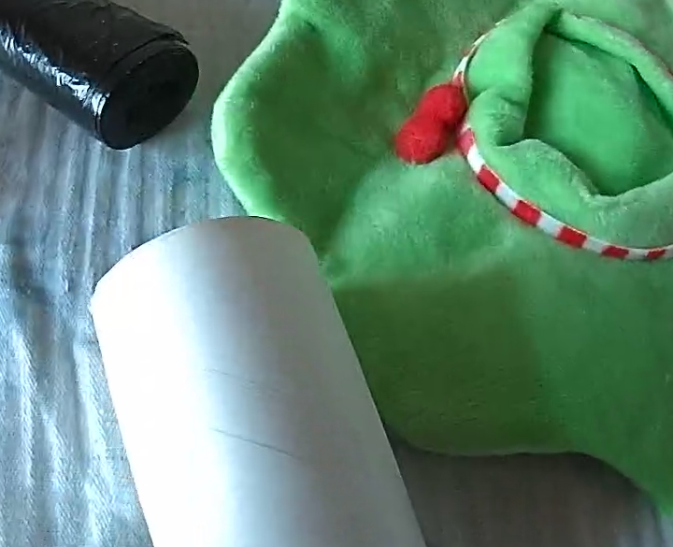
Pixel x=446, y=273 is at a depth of 5.3 inches.
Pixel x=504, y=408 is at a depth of 4.7 inches.
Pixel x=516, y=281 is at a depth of 5.2 inches.
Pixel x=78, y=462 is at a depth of 4.5 inches.
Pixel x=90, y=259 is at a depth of 5.4 inches.
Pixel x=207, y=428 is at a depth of 3.2 inches.
